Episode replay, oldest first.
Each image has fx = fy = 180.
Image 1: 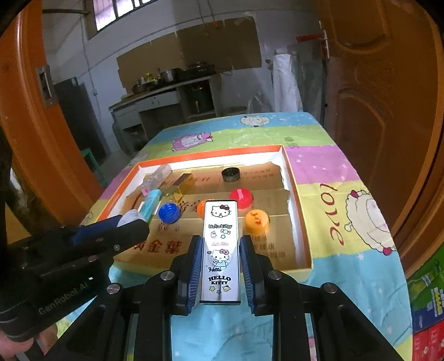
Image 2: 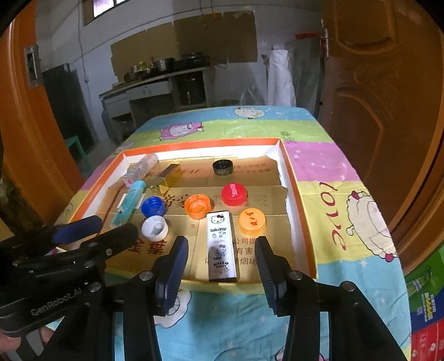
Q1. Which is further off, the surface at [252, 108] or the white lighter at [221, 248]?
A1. surface at [252, 108]

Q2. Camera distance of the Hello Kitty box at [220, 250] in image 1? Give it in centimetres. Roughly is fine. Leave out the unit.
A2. 11

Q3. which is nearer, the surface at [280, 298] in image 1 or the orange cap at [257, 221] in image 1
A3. surface at [280, 298] in image 1

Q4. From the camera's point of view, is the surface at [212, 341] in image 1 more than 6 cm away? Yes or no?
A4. yes

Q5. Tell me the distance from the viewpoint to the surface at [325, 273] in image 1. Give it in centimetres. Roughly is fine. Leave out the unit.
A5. 15

